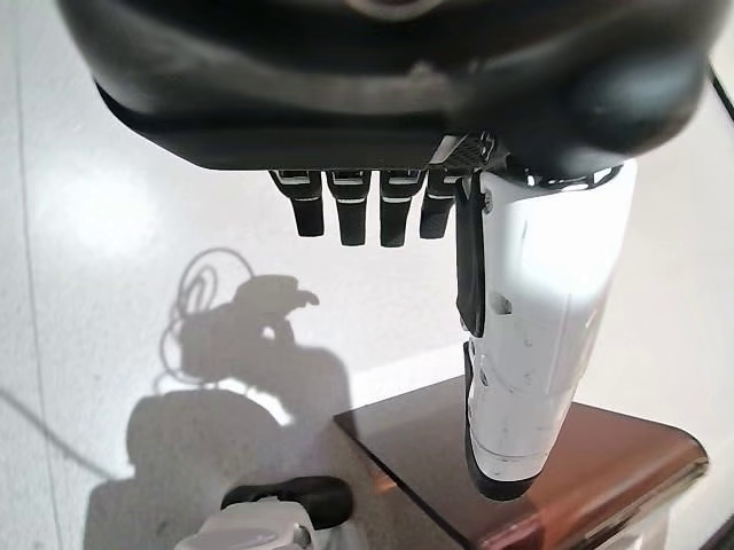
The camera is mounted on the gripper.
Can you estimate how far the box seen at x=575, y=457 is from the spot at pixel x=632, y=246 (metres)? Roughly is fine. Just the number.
0.64
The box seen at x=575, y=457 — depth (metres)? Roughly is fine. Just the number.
0.35
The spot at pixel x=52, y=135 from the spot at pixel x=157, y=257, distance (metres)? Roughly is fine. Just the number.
0.22
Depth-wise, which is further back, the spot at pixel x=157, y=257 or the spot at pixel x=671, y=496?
spot at pixel x=157, y=257
